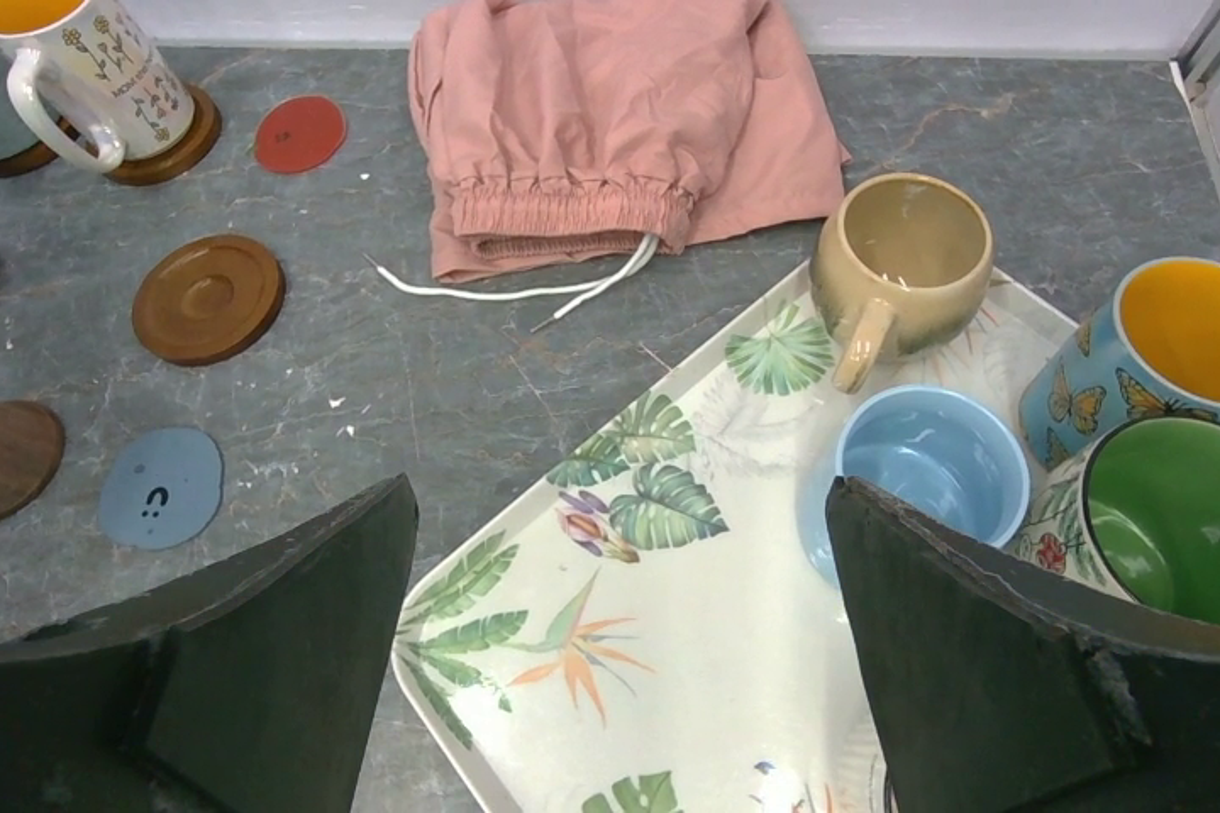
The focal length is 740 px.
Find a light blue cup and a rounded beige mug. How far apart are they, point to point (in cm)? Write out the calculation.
Light blue cup: at (929, 466), depth ≈ 42.4 cm
Rounded beige mug: at (903, 254), depth ≈ 45.6 cm
Difference in the image plane ≈ 13.0 cm
Depth difference = 45.6 - 42.4 = 3.2 cm
Straight-line distance = √(difference in the image plane² + depth difference²) = √(13.0² + 3.2²) = 13.4 cm
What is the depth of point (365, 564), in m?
0.120
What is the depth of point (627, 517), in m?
0.438
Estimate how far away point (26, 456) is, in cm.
48.8
